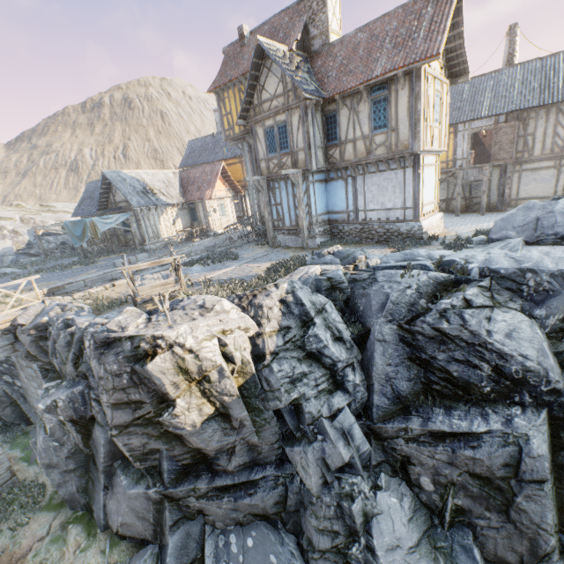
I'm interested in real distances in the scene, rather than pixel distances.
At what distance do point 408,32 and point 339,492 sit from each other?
1643 cm

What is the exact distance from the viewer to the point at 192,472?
8.15 metres

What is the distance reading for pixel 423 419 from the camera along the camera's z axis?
7.76 m

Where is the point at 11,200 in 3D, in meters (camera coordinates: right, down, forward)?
(-69.13, -20.79, 71.94)

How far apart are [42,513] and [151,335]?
9.06 metres

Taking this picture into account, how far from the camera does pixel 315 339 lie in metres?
8.08

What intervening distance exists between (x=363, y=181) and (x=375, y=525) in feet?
44.0

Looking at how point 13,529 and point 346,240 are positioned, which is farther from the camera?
point 346,240

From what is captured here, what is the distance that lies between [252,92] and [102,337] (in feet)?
45.4

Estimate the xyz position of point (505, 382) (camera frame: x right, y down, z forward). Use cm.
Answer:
(608, 272, 768)

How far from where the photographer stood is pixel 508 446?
6.95 m

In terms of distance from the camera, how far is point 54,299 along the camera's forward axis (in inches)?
444

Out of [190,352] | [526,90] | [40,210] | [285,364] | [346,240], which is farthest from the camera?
[40,210]

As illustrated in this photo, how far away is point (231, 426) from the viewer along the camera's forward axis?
24.9 feet

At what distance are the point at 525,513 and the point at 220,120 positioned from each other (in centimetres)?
2299

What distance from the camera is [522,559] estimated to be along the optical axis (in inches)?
281

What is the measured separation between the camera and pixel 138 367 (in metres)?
6.96

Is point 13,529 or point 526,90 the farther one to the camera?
point 526,90

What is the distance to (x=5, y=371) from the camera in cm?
1285

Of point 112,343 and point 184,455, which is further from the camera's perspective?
point 184,455

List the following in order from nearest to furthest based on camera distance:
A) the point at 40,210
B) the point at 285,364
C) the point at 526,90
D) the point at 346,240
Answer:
the point at 285,364 < the point at 346,240 < the point at 526,90 < the point at 40,210

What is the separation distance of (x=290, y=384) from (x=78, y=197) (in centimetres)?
8566

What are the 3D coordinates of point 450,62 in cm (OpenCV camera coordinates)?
(783, -1020, 1308)
